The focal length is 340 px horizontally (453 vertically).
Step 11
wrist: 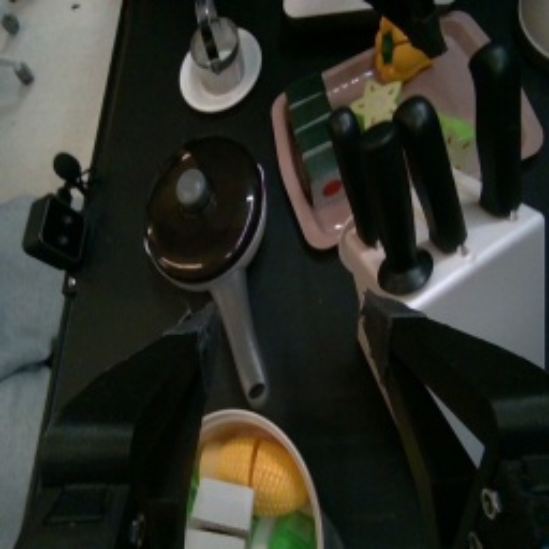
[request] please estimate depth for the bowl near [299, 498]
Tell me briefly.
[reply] The camera is 0.22 meters from the bowl near [299, 498].
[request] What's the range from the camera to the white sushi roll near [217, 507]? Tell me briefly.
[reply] I'd estimate 0.20 meters.
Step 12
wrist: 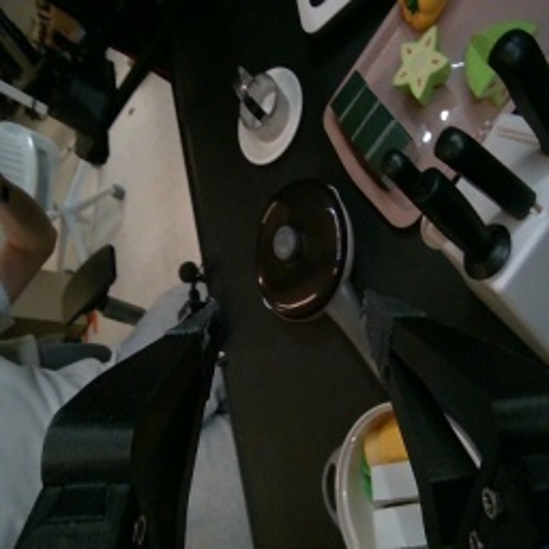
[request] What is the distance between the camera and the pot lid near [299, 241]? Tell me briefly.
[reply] Its depth is about 0.34 meters.
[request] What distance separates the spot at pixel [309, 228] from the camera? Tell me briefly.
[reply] Roughly 0.34 meters from the viewpoint.
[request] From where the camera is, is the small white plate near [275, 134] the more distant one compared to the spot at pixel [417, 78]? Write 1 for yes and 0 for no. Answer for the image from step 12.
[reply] 1
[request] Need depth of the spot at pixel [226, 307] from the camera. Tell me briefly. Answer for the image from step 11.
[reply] Close to 0.28 meters.
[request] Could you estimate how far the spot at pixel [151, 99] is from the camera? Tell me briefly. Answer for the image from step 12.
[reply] Close to 1.77 meters.
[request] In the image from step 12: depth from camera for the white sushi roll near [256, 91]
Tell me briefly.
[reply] Somewhere near 0.40 meters.
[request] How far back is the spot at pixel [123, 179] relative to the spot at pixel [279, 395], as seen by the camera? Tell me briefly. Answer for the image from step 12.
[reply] Depth difference is 1.44 meters.
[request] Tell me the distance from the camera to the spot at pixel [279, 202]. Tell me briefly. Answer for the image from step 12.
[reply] Roughly 0.37 meters from the viewpoint.
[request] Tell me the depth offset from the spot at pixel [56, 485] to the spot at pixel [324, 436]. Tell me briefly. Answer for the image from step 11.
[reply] 0.19 meters.
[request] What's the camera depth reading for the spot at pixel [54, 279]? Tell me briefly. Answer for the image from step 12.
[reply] Depth: 1.73 meters.
